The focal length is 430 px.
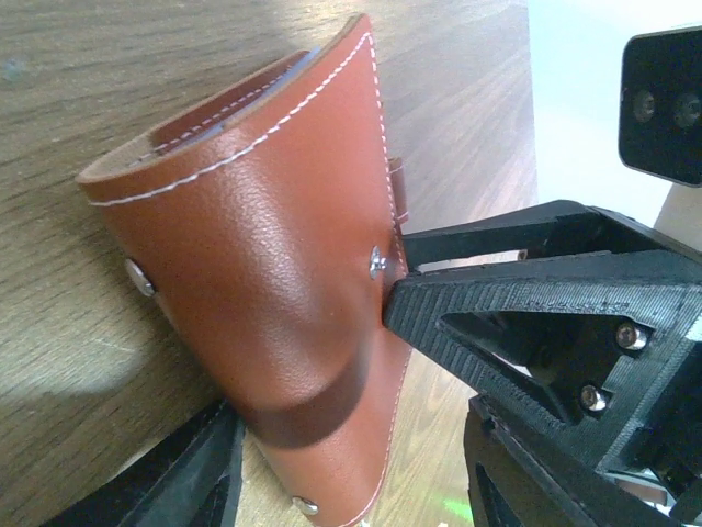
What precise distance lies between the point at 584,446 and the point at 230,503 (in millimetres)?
93

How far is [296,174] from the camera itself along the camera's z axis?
6.4 cm

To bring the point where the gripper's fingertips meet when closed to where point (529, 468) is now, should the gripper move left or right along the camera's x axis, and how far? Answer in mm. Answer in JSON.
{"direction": "right", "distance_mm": 26}

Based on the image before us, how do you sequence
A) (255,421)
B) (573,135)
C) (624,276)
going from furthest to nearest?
(573,135)
(624,276)
(255,421)

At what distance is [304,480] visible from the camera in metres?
0.10

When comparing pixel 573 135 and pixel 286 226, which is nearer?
pixel 286 226

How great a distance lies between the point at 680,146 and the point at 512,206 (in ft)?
0.70

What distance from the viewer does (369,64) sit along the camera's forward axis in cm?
8.5

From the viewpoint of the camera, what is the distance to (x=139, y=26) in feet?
0.25

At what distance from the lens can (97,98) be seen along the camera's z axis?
2.77 inches

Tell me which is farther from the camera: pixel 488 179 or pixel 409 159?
pixel 488 179

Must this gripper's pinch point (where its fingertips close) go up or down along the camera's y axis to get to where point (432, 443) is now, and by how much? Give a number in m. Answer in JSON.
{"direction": "down", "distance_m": 0.052}

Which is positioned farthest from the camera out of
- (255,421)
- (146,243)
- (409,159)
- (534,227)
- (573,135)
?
(573,135)

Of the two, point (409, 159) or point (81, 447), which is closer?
point (81, 447)

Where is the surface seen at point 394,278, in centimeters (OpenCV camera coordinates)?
(1.2, 0.3, 11.8)

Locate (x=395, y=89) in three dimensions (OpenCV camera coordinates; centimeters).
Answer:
(1.7, -6.7, 16.1)

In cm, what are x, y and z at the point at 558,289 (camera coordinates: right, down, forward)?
(5.2, 0.5, 10.7)

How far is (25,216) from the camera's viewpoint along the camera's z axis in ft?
0.21

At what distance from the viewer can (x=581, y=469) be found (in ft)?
0.20

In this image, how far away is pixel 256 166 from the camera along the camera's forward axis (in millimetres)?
58

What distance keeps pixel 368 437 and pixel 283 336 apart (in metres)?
0.05

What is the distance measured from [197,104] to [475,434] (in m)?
0.09

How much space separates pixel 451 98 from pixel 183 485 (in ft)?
0.66

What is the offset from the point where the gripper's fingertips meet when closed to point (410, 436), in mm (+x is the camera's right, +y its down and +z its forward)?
(26, 39, 92)

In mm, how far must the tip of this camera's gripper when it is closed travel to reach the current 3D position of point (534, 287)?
56

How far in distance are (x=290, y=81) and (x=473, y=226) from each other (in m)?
0.10

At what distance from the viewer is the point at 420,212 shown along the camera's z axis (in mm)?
185
